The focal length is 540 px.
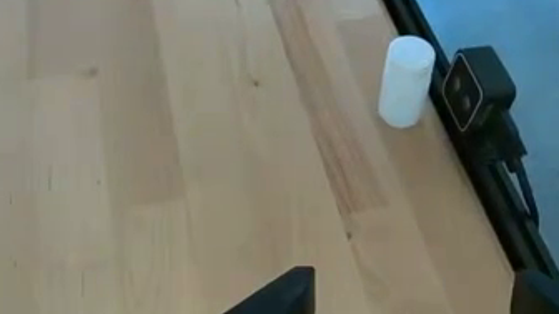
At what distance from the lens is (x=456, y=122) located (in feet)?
1.239

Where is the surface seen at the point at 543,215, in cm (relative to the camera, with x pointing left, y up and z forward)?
(-65.8, -14.3, 125.5)

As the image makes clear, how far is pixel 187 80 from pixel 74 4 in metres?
0.130

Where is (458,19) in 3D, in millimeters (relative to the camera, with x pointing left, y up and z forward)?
(-567, 437, 1673)

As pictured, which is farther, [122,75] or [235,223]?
[122,75]

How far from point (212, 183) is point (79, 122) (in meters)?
0.110

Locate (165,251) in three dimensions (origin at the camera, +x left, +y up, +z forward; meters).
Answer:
(0.069, -0.060, 0.346)

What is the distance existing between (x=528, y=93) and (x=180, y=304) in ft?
4.661

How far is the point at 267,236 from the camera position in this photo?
34.8 cm

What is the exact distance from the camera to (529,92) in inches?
58.54

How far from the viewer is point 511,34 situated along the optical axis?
162.5cm

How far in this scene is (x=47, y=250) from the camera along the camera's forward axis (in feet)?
1.156

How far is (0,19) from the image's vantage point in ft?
1.565

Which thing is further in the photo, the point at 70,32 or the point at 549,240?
the point at 549,240

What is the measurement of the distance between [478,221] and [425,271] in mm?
55

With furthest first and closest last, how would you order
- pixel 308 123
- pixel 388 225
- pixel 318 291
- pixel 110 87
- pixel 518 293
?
pixel 110 87 → pixel 308 123 → pixel 388 225 → pixel 318 291 → pixel 518 293

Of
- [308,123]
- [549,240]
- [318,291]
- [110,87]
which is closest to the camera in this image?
[318,291]

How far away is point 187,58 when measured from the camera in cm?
44.2

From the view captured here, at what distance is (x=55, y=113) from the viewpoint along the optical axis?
41.6cm

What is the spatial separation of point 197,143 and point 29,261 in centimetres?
12.7

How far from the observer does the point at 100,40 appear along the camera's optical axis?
45.8 cm

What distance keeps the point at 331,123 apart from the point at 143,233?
5.90 inches
